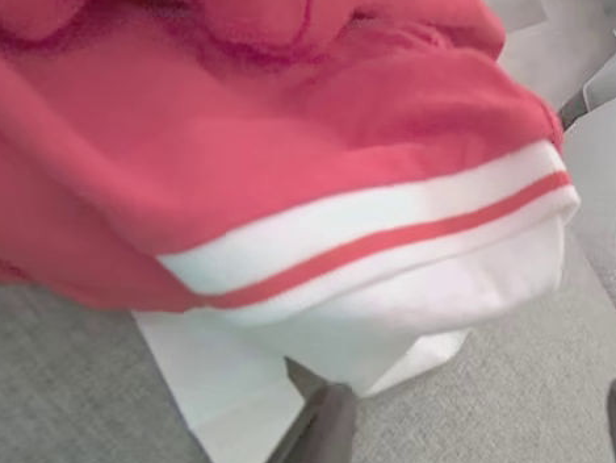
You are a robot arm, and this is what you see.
What depth would a depth sensor at the camera report for the spot at pixel (229, 153)?
1. 4.1 centimetres
2. 6.9 centimetres
3. 19.4 centimetres
4. 11.6 centimetres
4
Any idea how far the spot at pixel (495, 243) is from the garment @ (96, 112)?
1. 3.0 centimetres
2. 7.0 centimetres
3. 2.0 centimetres
4. 4.6 centimetres
2
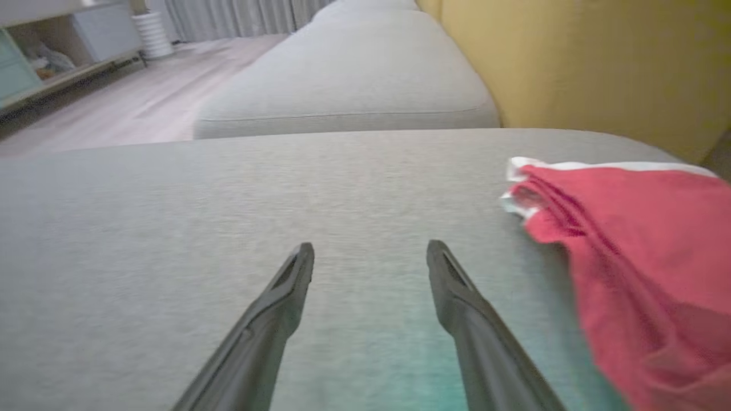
What depth would a depth sensor at the camera report for the spot at pixel (84, 104)?
1. 38.2 centimetres
2. 380.5 centimetres
3. 176.8 centimetres
4. 82.2 centimetres
3
Any idea how far the spot at pixel (401, 330) is from the spot at pixel (444, 20)?
1. 17.3 centimetres
2. 67.7 centimetres
3. 133.7 centimetres
4. 34.3 centimetres
3
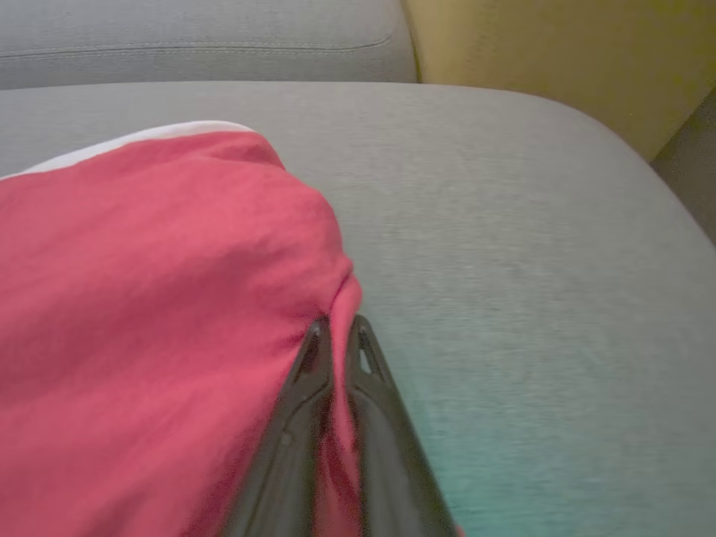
What depth would a depth sensor at the camera report for the spot at pixel (648, 95)?
1. 58.8 centimetres
2. 39.8 centimetres
2
Any idea how far the spot at pixel (635, 19) is from the spot at pixel (691, 89)?
1. 20.8 centimetres
2. 12.2 centimetres
2
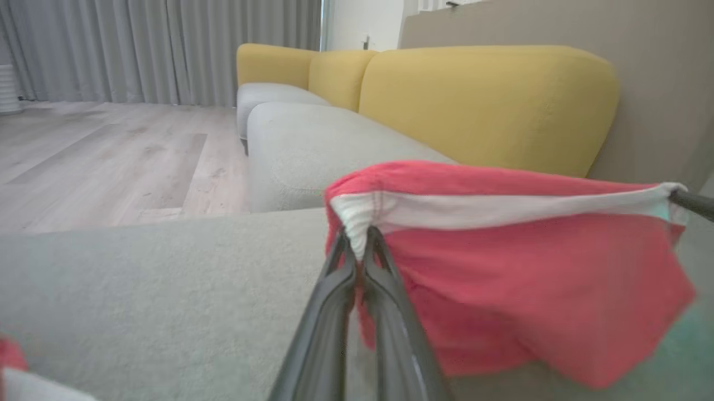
What depth would a depth sensor at the camera report for the spot at pixel (87, 83)?
1. 253.6 centimetres
2. 87.5 centimetres
3. 149.0 centimetres
1
Any idea how far the spot at pixel (575, 130) is from the spot at pixel (307, 235)?
1. 216.8 centimetres
2. 126.8 centimetres
3. 370.7 centimetres
4. 74.2 centimetres
4
